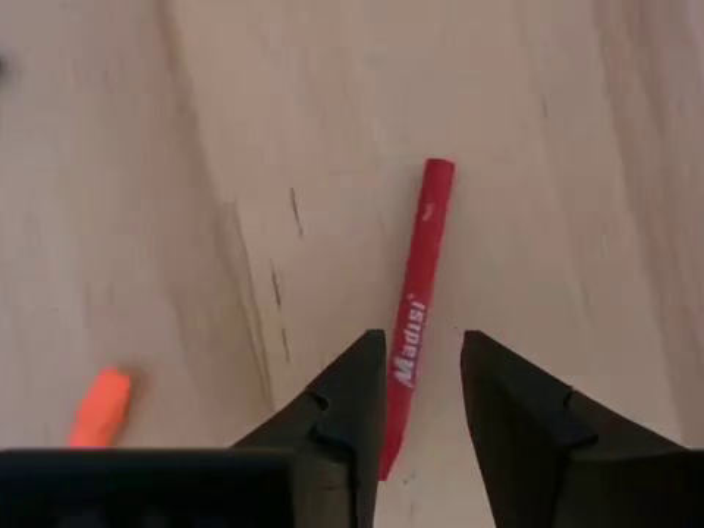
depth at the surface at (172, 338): 136 mm
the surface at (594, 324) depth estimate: 126 mm
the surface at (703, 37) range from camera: 123 mm
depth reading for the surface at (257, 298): 134 mm
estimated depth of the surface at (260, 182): 133 mm
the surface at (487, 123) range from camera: 128 mm
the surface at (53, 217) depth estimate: 138 mm
